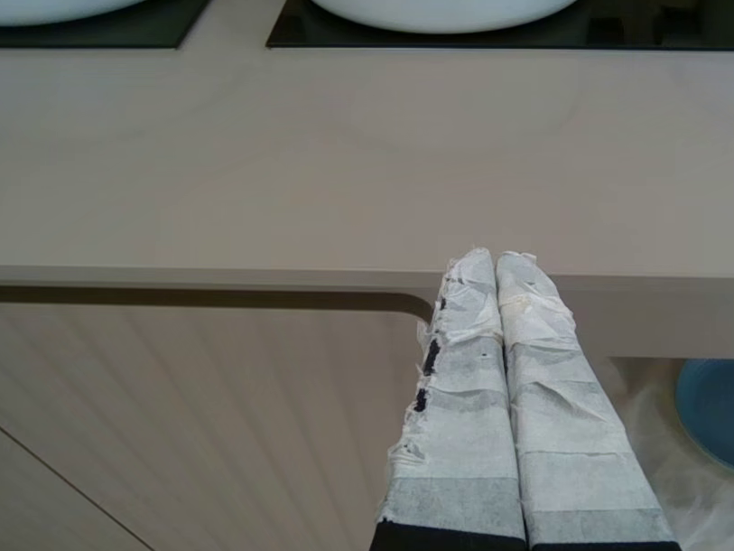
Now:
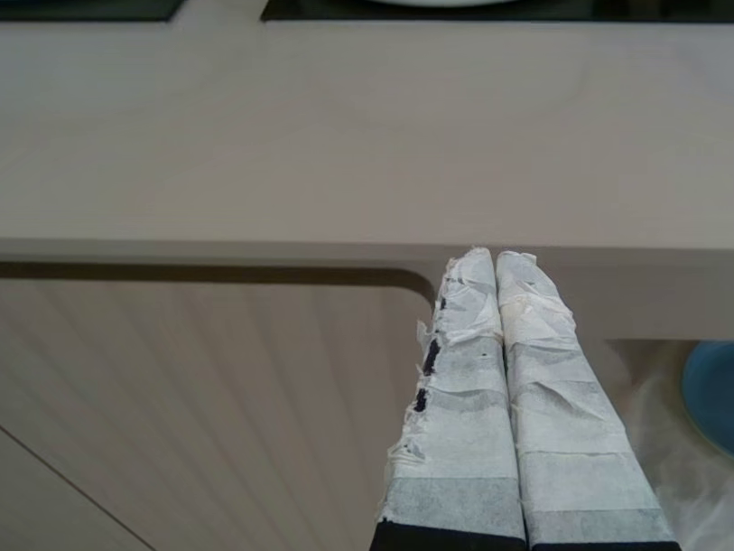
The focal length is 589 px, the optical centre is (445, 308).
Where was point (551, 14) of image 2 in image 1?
[548, 41]
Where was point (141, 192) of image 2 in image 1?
[153, 220]
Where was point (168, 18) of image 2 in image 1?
[177, 45]
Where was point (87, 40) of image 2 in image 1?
[98, 65]
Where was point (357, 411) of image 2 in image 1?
[359, 425]
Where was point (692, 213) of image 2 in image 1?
[680, 242]
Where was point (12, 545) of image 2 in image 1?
[20, 550]
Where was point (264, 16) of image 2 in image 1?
[269, 43]
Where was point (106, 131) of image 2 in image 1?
[118, 158]
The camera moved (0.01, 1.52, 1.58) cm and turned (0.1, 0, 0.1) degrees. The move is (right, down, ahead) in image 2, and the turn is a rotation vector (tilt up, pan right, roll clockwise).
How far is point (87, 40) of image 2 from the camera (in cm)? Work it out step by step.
Same point in image 1: (98, 65)
Lens distortion: small
With the camera's turn undone = (98, 65) rotated by (-0.1, 0, -0.1) degrees = (98, 67)
Shift in y = 67 - 40 = 27 px
Pixels from centre = 67 - 308 = -241 px
Depth = (focal length * move down - pixels from centre * move ahead) / shift = (589 * 1.52 - (-241) * 1.58) / 27 = (895.28 - (-380.78)) / 27 = 1276.06 / 27 = 47.3 cm
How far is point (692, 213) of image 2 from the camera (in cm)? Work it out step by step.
Same point in image 1: (680, 242)
Lens distortion: small
With the camera's turn undone = (680, 242) rotated by (-0.1, 0, -0.1) degrees = (680, 243)
Shift in y = 243 - 213 = 30 px
Pixels from centre = 243 - 308 = -65 px
Depth = (focal length * move down - pixels from centre * move ahead) / shift = (589 * 1.52 - (-65) * 1.58) / 30 = (895.28 - (-102.7)) / 30 = 997.98 / 30 = 33.3 cm
